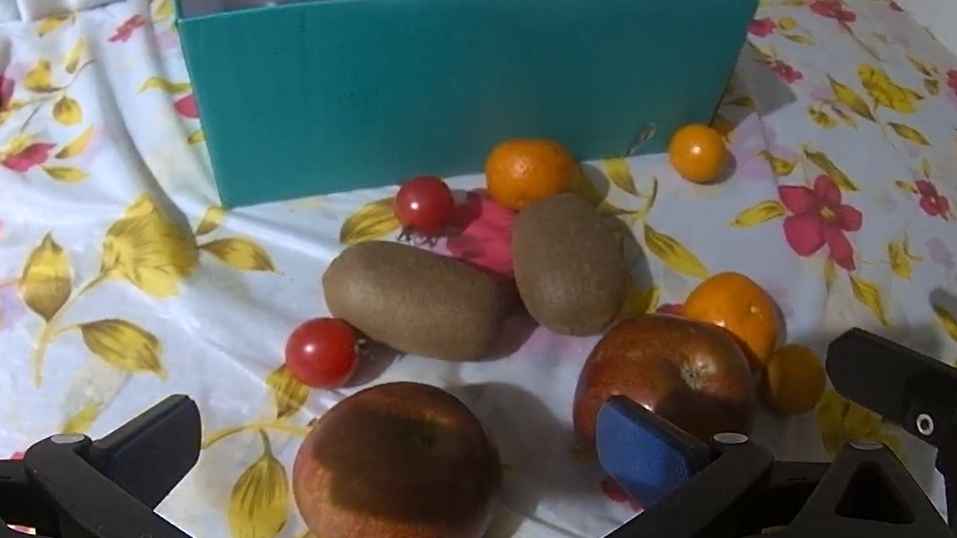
Q1. With y growing downward, would a filter keeping objects whose y is smaller than the y of the russet apple-like fruit at (395, 480) keep the red cherry tomato at (321, 352)? Answer in JSON.
A1. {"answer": "yes"}

Q2. Flicking between left and right images of a stereo camera here, which would appear to jump less: the orange at (526, 171) or the russet apple-like fruit at (395, 480)? Answer in JSON.
A2. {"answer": "the orange"}

Q3. Would the red cherry tomato at (321, 352) get closer to the centre if the camera's view shifted left? Answer in JSON.
A3. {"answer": "yes"}

Q4. Would a person facing the camera see the orange at (526, 171) to the left of the red cherry tomato at (321, 352)? Answer in JSON.
A4. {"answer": "yes"}

Q5. Moving your eyes downward from the top of the picture, which do you hit first: the russet apple-like fruit at (395, 480) or the orange at (526, 171)? Answer in JSON.
A5. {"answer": "the orange"}

Q6. Assuming they are the same real size, which would fill more of this camera's frame, the orange at (526, 171) or the russet apple-like fruit at (395, 480)? Answer in JSON.
A6. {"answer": "the russet apple-like fruit"}

